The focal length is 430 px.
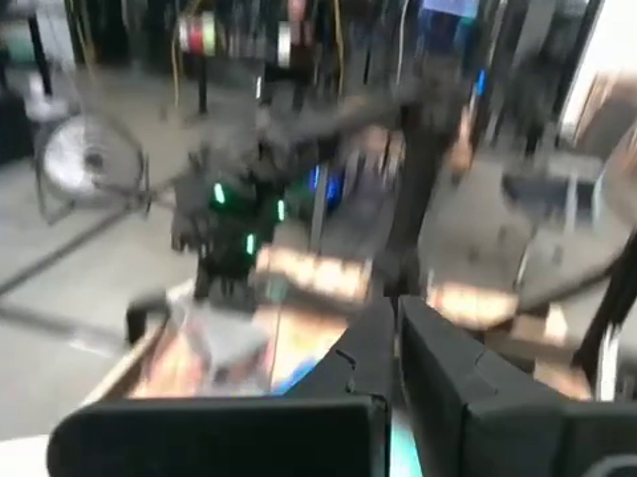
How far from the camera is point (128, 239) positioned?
263.3 cm

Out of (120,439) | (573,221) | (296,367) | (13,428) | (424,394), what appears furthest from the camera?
(573,221)

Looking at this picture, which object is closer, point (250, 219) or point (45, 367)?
point (250, 219)

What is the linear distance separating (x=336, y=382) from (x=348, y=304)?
78.6 cm

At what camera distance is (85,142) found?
277.0cm

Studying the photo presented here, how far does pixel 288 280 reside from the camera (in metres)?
0.903

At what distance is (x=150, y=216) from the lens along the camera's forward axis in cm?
290.9

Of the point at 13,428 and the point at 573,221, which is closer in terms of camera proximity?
the point at 13,428

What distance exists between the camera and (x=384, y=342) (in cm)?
7.7

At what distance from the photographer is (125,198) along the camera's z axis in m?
2.932

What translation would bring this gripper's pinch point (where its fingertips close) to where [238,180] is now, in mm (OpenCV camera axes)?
(-117, -90, 426)

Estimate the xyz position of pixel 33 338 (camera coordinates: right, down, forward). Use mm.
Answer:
(-1172, 416, 1879)

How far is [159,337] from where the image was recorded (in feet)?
2.456

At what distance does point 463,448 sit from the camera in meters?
0.059

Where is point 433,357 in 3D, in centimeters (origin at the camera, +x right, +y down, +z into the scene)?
(2.0, 2.0, 7.2)

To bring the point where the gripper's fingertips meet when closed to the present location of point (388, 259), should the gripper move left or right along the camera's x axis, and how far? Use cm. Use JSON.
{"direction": "right", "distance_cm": 11.0}

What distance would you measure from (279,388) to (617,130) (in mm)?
2467

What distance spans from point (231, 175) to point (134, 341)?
0.434 m

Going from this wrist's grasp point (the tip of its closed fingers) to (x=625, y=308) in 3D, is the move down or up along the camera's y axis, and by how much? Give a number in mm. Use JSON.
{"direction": "down", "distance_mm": 97}

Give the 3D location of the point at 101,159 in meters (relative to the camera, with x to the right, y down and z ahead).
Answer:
(-1.347, -0.492, 2.819)

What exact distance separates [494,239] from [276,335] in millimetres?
2604

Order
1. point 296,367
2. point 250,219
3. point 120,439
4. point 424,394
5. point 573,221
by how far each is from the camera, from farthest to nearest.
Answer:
point 573,221
point 296,367
point 250,219
point 424,394
point 120,439

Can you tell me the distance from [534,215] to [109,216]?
267.0cm

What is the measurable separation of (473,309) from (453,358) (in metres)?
0.895

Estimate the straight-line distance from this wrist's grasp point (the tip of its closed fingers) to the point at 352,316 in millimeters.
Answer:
733

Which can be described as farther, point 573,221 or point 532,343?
point 573,221

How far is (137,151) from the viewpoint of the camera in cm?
290.6
